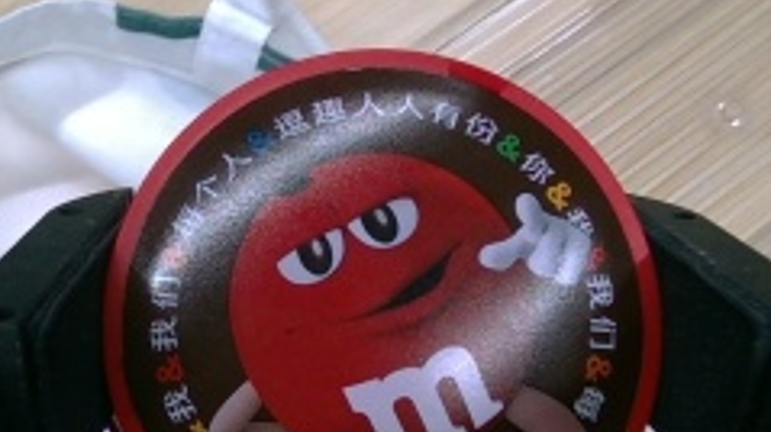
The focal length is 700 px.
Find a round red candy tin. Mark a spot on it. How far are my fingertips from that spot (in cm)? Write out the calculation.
Where the fingertips would meet: at (385, 251), depth ~ 11.2 cm
Round red candy tin: at (382, 327), depth ~ 8.4 cm
Ahead = object depth - fingertip depth = 8.4 - 11.2 = -2.8 cm
Right of the fingertips ~ -0.3 cm
Down from the fingertips ~ 0.9 cm
Straight-line distance = sqrt(ahead**2 + right**2 + down**2) = sqrt((-2.8)**2 + (-0.3)**2 + 0.9**2) = 3.0 cm
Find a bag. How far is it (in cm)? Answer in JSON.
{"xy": [30, 111], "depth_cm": 29.6}
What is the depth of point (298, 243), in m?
0.085
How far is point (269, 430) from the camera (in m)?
0.084
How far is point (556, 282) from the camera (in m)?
0.085
